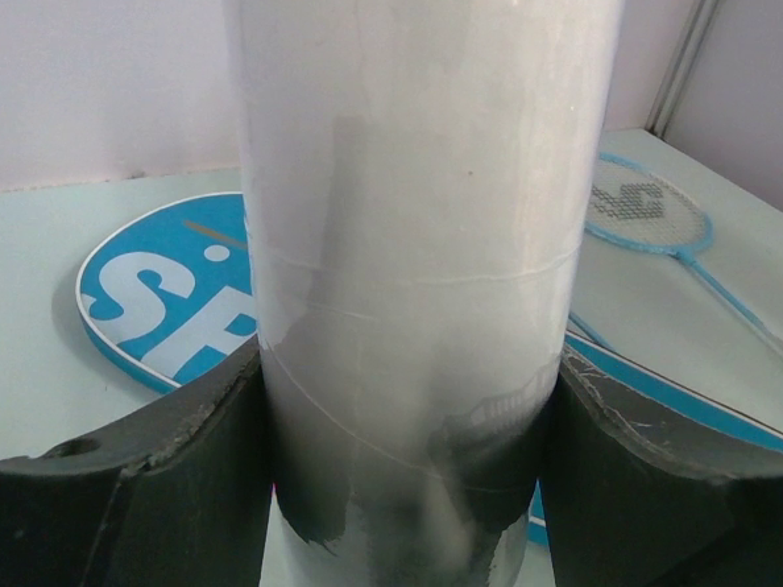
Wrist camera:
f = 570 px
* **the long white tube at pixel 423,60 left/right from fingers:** 0.1 in to the right
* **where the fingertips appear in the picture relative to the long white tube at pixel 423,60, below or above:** below
